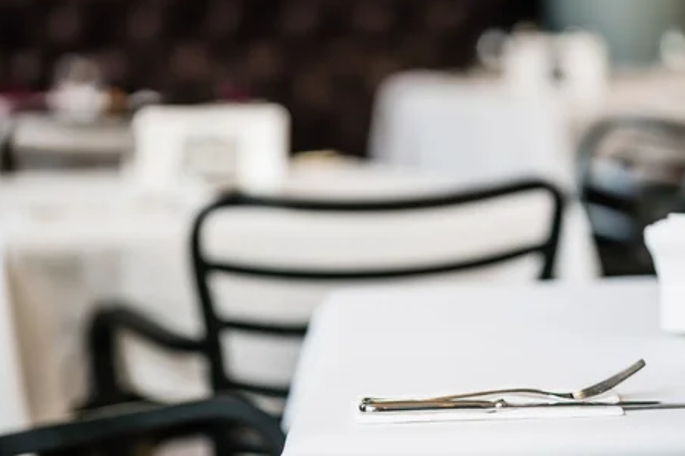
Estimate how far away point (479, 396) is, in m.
1.929
